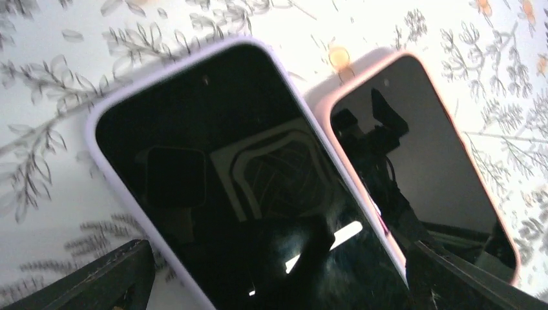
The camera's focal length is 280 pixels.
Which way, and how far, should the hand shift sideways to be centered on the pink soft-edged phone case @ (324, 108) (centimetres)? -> 2.0 cm to the right
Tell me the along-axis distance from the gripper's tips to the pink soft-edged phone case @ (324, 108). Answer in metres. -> 0.050 m
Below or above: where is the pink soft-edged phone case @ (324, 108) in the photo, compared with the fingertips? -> above
